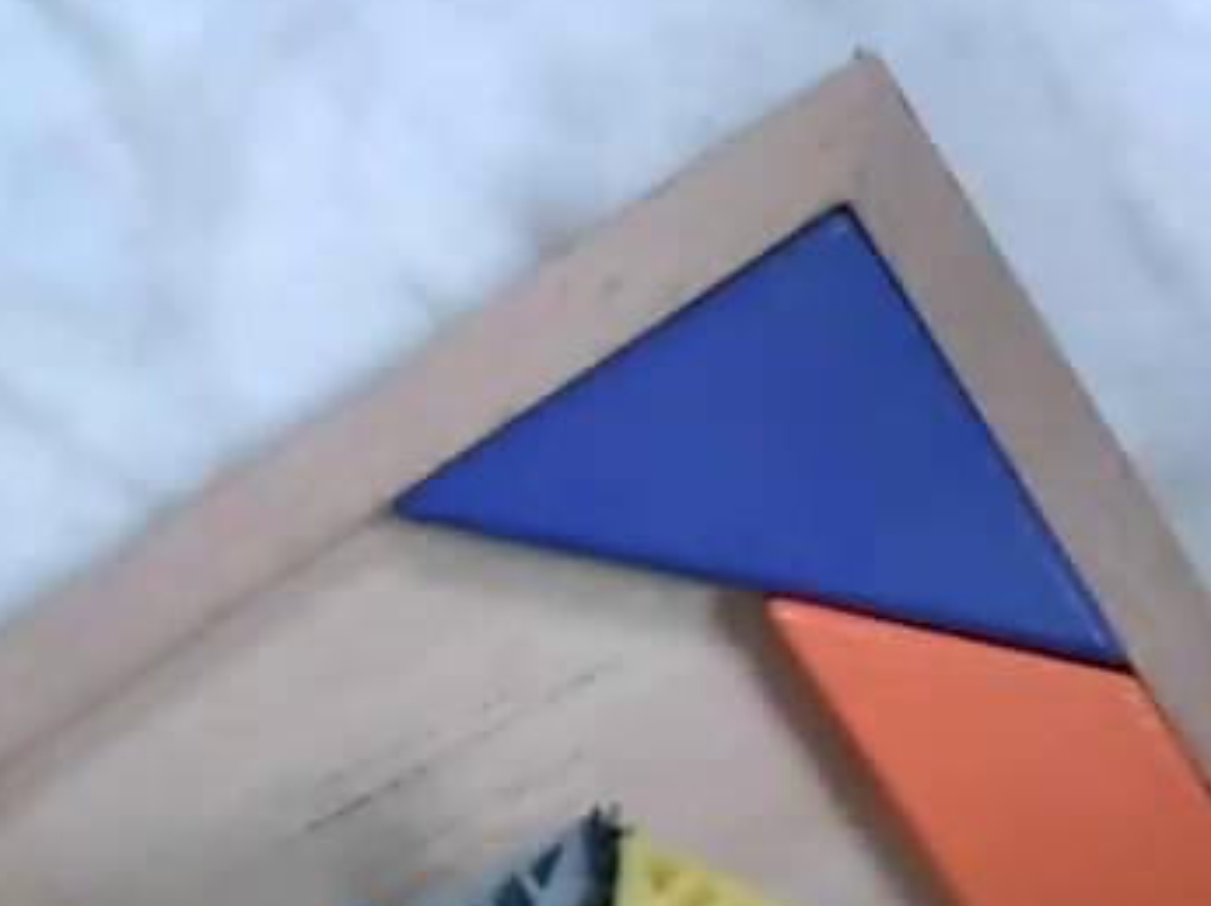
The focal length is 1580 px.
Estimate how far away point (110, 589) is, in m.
0.137
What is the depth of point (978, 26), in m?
0.146
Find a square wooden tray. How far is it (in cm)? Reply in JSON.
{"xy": [218, 771], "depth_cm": 14.6}
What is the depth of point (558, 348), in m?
0.138
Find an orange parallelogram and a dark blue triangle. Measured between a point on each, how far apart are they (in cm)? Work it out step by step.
Orange parallelogram: pixel (1079, 858), depth ≈ 14.3 cm
Dark blue triangle: pixel (757, 435), depth ≈ 13.9 cm
Difference in the image plane ≈ 4.8 cm
Depth difference = 14.3 - 13.9 = 0.4 cm
Distance = √(difference in the image plane² + depth difference²) = √(4.8² + 0.4²) = 4.8 cm
